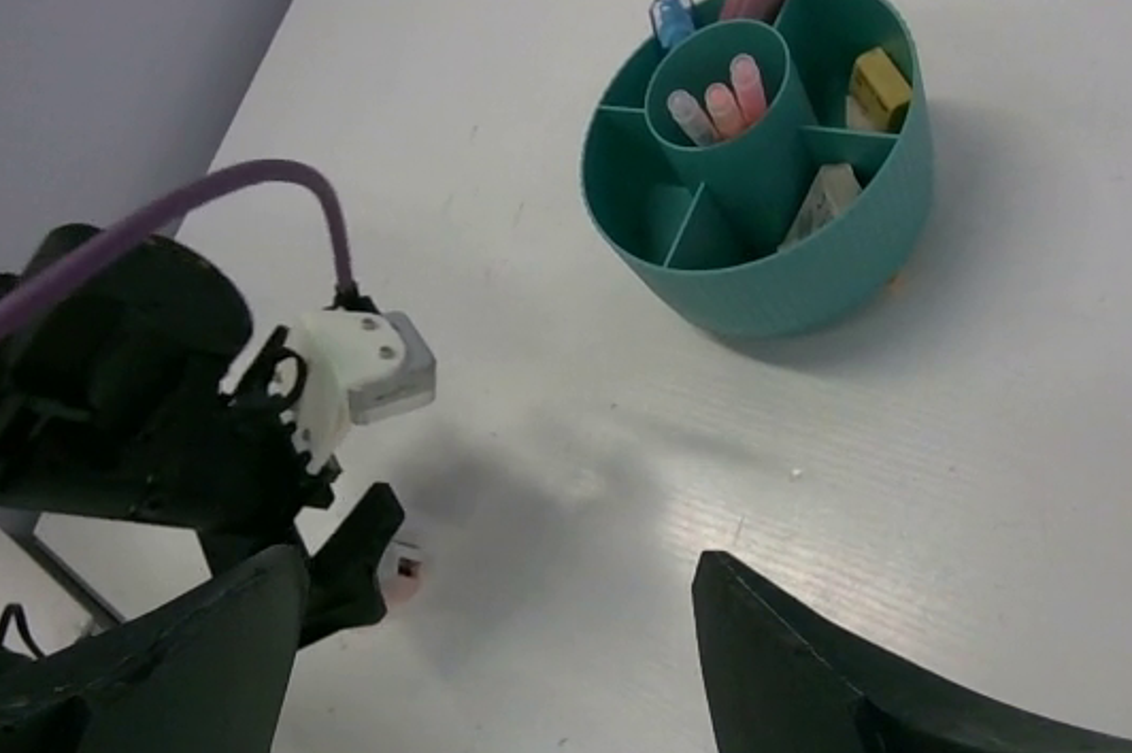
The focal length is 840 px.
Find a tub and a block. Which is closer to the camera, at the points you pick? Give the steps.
Tub: at (847, 243), depth ≈ 33.7 cm
Block: at (398, 573), depth ≈ 49.2 cm
Comparison: 33.7 < 49.2
Closer: tub
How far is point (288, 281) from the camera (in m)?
0.646
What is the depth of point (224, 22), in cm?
77.8
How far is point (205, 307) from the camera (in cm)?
29.3
